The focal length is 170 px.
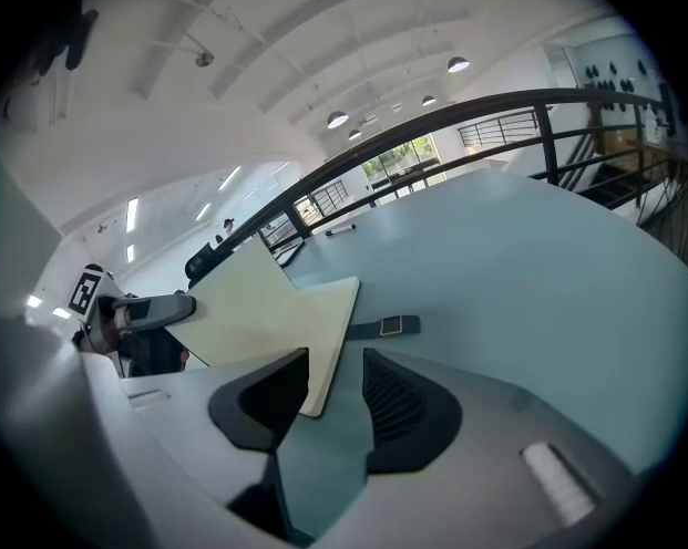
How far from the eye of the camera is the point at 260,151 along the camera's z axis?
2.842m

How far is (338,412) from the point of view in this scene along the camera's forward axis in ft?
0.419

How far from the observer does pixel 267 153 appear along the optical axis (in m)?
3.046

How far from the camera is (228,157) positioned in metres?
2.174

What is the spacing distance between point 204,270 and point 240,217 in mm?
4742

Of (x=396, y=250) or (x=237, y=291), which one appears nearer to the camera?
(x=237, y=291)

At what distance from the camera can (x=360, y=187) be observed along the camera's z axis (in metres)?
5.772

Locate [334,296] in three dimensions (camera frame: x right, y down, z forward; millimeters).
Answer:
(-16, 34, 262)

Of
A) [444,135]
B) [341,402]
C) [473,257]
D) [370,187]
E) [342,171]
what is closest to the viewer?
[341,402]

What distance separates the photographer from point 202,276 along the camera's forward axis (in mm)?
1048

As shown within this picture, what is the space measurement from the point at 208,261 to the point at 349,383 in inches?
53.22

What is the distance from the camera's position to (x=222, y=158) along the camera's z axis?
80.60 inches

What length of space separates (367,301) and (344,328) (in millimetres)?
55

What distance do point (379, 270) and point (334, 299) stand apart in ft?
0.307

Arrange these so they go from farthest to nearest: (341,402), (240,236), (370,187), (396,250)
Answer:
(370,187) → (240,236) → (396,250) → (341,402)

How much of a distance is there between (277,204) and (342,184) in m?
5.720

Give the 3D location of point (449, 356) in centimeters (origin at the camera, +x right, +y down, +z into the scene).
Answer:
(9.1, 7.2, 12.4)

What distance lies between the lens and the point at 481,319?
132 mm

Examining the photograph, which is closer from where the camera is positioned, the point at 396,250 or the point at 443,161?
the point at 396,250

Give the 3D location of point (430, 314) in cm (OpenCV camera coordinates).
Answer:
(9.4, 4.5, 16.9)

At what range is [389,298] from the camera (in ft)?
0.725

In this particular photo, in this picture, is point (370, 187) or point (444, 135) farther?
point (370, 187)

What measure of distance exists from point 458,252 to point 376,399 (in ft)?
0.745
